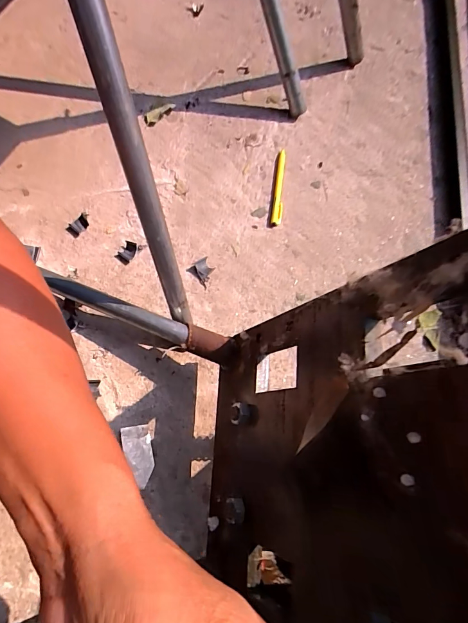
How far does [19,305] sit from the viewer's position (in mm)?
197

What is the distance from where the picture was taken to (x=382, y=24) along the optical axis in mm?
725

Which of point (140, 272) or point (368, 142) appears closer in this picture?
point (140, 272)

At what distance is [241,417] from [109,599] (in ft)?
0.775

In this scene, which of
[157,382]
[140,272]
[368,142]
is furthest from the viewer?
[368,142]

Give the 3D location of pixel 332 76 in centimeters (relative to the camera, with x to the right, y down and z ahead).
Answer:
(14.3, -37.0, 66.4)

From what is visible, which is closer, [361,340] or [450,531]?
[450,531]

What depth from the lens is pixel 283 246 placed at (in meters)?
0.553

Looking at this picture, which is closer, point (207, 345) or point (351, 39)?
point (207, 345)

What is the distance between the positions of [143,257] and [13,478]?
0.386 meters

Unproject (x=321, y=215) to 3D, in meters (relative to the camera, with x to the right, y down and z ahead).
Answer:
(0.119, -0.135, 0.585)

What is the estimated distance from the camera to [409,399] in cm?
21.4

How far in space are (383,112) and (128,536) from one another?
0.706 m

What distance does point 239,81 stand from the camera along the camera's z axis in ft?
2.091

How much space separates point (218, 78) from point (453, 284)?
1.888ft

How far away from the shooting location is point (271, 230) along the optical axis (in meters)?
0.559

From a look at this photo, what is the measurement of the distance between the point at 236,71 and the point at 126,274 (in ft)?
1.280

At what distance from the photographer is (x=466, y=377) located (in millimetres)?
194

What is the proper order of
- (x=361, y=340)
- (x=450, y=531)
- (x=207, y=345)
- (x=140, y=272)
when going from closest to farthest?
1. (x=450, y=531)
2. (x=361, y=340)
3. (x=207, y=345)
4. (x=140, y=272)

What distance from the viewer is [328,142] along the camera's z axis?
0.627 meters

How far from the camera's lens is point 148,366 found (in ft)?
1.509

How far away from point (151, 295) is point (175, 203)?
0.148m

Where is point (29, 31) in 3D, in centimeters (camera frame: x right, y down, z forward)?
(-33.7, -44.5, 58.5)
